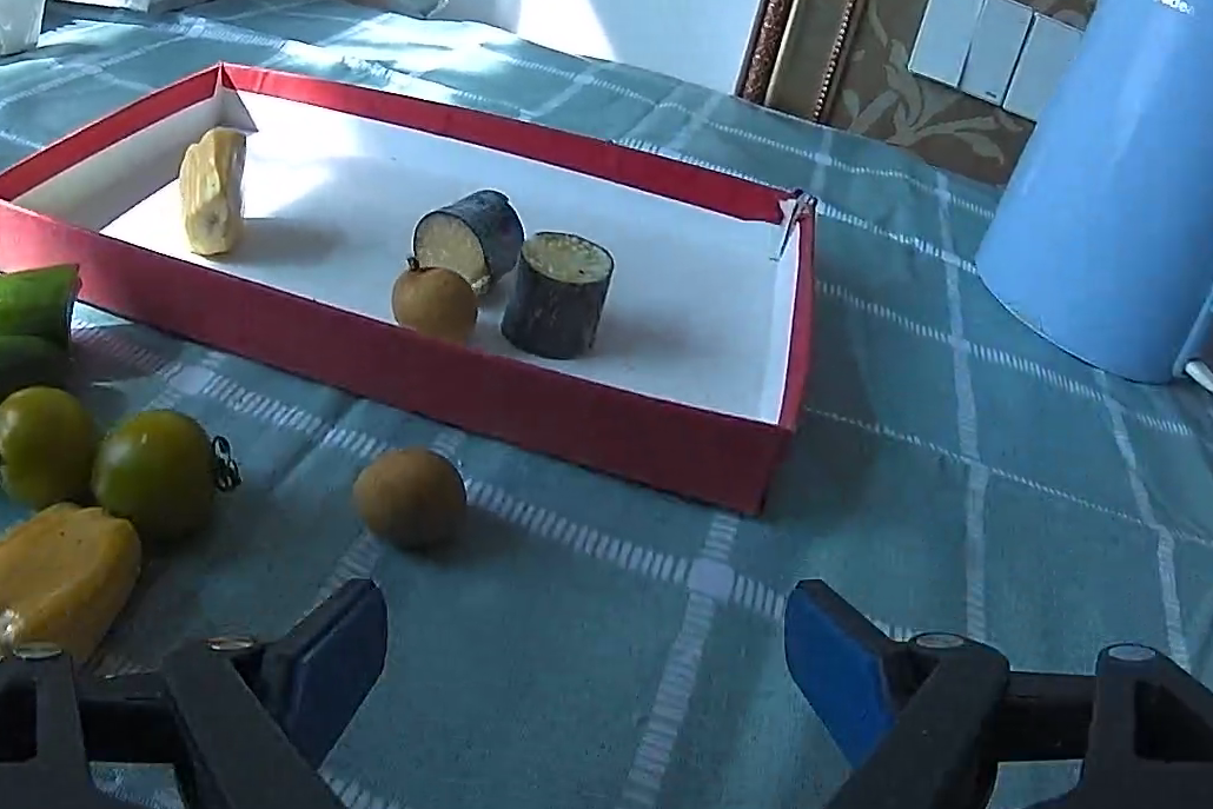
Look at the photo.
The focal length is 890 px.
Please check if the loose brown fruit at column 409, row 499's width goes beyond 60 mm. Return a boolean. False
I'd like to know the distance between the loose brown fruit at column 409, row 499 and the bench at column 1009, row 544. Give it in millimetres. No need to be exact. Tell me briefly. ~209 mm
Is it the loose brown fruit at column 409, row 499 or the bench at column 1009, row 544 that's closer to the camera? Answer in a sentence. It looks like the loose brown fruit is nearer.
